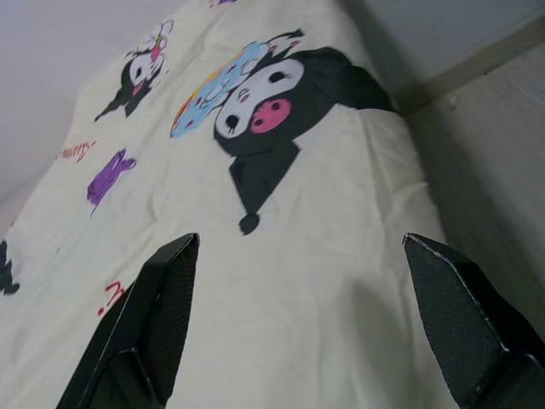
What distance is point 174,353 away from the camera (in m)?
0.083

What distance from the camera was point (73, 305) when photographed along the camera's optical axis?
0.339m

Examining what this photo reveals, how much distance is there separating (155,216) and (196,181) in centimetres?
5.8

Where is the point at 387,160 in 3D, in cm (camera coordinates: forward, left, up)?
(22.6, -7.4, 2.6)

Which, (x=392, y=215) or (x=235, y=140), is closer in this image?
(x=392, y=215)

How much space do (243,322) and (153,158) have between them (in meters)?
0.284

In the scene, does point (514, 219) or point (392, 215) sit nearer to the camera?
point (392, 215)

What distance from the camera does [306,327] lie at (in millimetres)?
177

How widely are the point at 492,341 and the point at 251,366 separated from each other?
0.139m

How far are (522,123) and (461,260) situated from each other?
33.55 inches

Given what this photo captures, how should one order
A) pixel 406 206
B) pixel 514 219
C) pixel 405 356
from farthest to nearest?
pixel 514 219 → pixel 406 206 → pixel 405 356

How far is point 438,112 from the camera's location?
2.873 feet

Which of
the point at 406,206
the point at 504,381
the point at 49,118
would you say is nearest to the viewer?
the point at 504,381

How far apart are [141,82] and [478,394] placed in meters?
0.714

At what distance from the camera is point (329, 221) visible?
0.209 meters

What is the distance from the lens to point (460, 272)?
81 millimetres

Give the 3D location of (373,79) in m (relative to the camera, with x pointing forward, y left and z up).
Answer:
(0.303, -0.087, 0.105)

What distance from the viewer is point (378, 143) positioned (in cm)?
23.7

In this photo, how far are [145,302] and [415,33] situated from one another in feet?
2.933

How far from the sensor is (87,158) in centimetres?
60.0

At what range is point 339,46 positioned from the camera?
33.6 cm

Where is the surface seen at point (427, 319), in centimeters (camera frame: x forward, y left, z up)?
(9.7, -4.3, -3.3)

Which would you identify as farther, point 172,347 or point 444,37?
point 444,37
